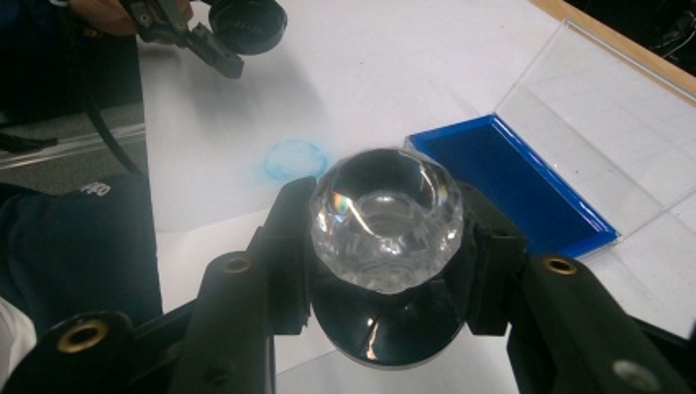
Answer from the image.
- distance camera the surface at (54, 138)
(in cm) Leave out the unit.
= 116.0
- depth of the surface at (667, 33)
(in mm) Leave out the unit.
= 1460
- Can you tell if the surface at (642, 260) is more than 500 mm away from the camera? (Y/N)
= N
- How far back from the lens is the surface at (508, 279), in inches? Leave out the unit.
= 3.0
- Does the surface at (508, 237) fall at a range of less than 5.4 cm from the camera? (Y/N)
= N
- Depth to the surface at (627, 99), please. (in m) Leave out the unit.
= 0.354
